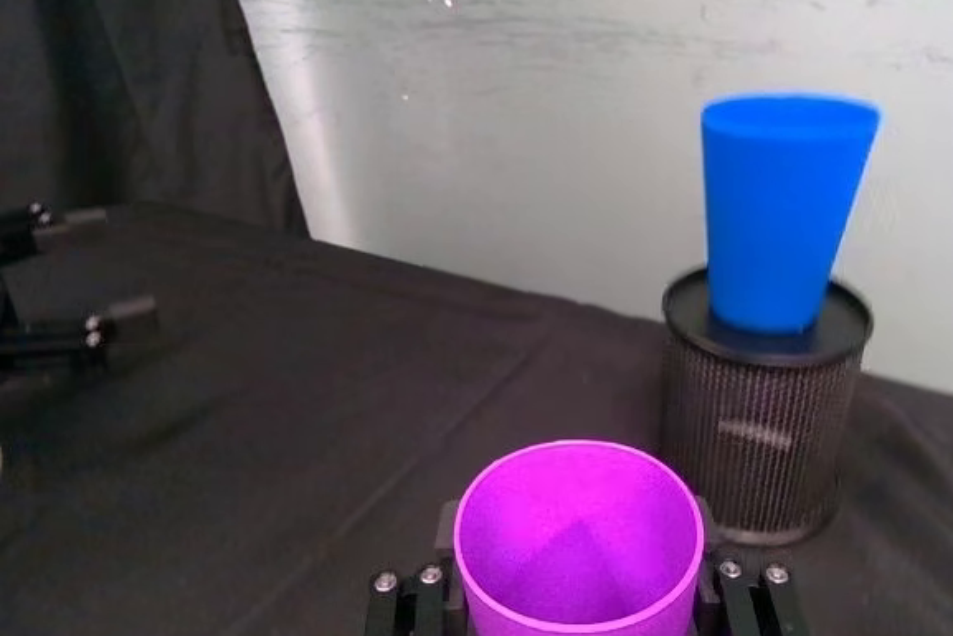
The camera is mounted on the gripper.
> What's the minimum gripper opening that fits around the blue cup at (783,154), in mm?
approximately 49mm
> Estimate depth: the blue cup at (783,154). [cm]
approximately 21.6cm
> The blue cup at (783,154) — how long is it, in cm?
approximately 10.0cm
